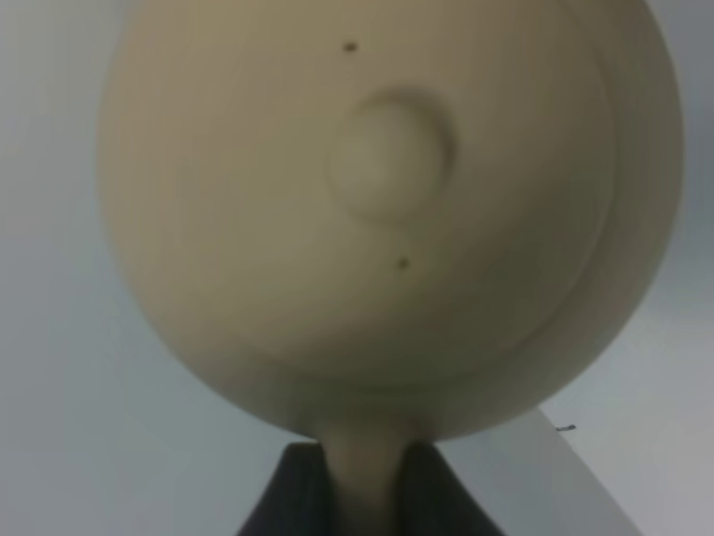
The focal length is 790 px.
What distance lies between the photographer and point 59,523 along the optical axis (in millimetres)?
256

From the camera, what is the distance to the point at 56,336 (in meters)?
0.242

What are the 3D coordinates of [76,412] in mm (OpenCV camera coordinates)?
(-87, 45, 248)

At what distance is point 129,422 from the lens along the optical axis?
0.250 meters

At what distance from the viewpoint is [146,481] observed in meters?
0.255

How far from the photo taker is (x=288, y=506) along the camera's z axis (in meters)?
0.089

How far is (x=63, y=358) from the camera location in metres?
0.244

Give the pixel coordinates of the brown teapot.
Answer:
[383,182]

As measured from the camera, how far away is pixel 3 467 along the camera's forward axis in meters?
0.254

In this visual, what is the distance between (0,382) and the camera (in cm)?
24.9

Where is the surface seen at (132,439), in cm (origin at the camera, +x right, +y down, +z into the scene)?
(-7.1, 5.4, 25.2)
